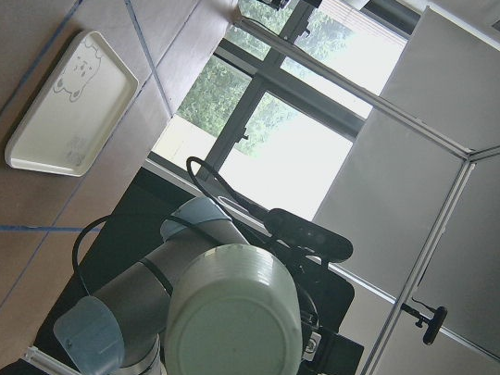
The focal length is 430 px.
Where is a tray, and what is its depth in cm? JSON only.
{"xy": [65, 129], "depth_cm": 70.1}
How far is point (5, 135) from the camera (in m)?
0.555
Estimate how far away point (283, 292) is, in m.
0.319
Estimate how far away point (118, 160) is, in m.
1.074
